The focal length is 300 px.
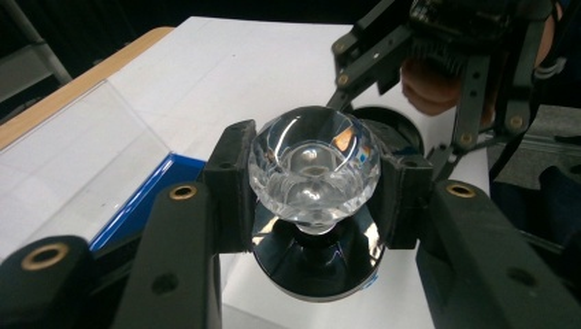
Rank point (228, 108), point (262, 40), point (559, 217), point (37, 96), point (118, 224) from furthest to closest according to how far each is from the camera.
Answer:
point (37, 96), point (262, 40), point (228, 108), point (559, 217), point (118, 224)

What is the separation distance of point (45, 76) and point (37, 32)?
20.1cm

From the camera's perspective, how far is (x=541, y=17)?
0.148 meters

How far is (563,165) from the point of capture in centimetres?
103.8

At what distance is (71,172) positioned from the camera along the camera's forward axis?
0.304 meters

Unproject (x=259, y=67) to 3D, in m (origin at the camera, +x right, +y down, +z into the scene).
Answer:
(-0.044, -0.136, 0.416)

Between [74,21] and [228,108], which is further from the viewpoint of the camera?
[74,21]

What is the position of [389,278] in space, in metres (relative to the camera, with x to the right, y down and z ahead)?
(0.066, 0.077, 0.199)

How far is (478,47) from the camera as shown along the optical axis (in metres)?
0.156

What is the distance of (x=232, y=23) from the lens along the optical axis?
0.535m

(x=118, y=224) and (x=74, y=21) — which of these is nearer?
(x=118, y=224)

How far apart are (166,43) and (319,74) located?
11.53 inches

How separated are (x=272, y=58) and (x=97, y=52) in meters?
2.005

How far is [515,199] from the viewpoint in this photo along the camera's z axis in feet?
0.982

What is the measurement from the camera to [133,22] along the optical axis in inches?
50.88

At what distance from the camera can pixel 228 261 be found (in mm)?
219

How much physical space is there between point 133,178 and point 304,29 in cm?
35.6

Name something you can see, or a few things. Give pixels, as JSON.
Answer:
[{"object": "clear faceted knob", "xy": [313, 167]}]
